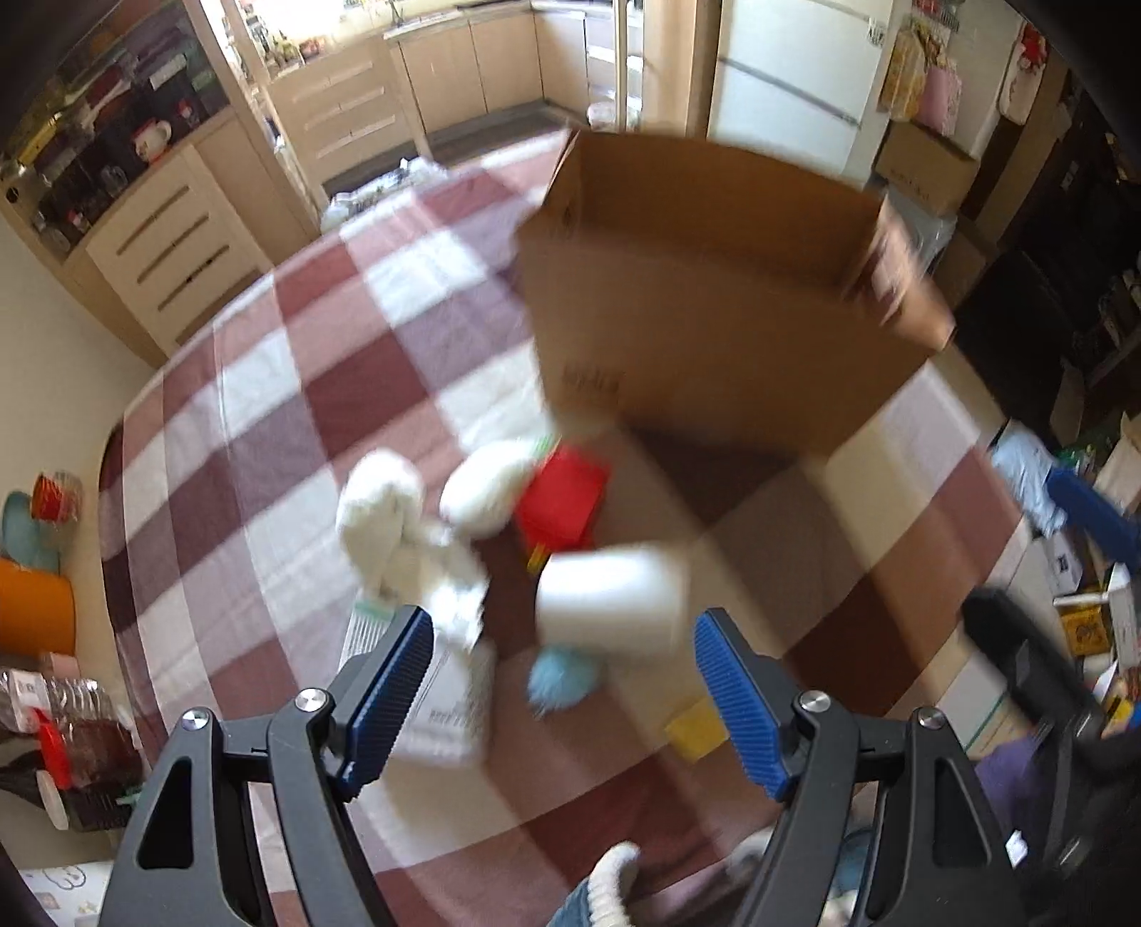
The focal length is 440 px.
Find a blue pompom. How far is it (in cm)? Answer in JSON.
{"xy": [564, 674], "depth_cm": 23.9}
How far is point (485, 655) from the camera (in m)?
0.25
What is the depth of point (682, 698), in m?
0.26
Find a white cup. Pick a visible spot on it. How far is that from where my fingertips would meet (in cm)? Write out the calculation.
Where the fingertips would meet: pixel (561, 605), depth ≈ 13.1 cm
White cup: pixel (612, 600), depth ≈ 22.5 cm
Forward = object depth − fingertip depth = 22.5 − 13.1 = 9.4 cm
Right of the fingertips ≈ 2.7 cm
Down from the fingertips ≈ 2.2 cm
Straight-line distance = √(forward² + right² + down²) = √(9.4² + 2.7² + 2.2²) = 10.0 cm
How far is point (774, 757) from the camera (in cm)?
6.3
